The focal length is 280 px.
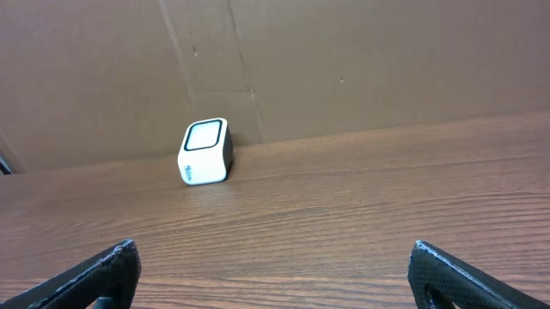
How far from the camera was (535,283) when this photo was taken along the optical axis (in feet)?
0.81

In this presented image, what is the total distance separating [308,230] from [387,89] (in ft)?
1.17

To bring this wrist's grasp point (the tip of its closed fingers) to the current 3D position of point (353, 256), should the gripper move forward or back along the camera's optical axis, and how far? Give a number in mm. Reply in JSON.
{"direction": "forward", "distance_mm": 220}

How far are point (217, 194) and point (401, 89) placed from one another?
415mm

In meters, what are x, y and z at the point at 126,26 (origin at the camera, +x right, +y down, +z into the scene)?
(-0.313, -0.274, 0.594)

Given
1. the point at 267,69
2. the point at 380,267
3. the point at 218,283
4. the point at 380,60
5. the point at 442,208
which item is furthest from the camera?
the point at 267,69

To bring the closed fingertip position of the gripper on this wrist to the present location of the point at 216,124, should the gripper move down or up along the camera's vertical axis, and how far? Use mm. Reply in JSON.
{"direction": "up", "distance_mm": 95}

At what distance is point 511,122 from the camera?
512 millimetres

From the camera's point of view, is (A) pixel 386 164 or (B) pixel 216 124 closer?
(A) pixel 386 164

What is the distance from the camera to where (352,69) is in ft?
1.83

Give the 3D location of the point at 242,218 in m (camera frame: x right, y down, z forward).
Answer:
(-0.045, 0.097, 0.417)

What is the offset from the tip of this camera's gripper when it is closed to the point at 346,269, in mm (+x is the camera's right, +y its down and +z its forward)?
(81, 91, 207)

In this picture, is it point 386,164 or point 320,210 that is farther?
point 386,164

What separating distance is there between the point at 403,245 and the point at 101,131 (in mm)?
751

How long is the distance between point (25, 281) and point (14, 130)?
0.61 meters

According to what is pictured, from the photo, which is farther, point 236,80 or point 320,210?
point 236,80

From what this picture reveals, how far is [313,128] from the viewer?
0.63 m

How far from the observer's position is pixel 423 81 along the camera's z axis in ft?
1.79

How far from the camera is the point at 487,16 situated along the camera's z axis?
0.48 meters

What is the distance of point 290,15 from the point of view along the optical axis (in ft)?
1.74

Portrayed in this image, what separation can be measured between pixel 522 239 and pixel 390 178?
0.17 meters

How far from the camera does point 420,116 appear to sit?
57.7cm

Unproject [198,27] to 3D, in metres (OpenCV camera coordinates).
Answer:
(-0.151, -0.260, 0.569)

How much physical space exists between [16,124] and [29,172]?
14.2 centimetres

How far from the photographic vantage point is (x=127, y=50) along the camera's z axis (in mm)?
618

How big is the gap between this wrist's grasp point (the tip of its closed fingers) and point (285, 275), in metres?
0.24

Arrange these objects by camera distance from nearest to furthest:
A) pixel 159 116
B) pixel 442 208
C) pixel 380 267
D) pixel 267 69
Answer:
pixel 380 267
pixel 442 208
pixel 267 69
pixel 159 116
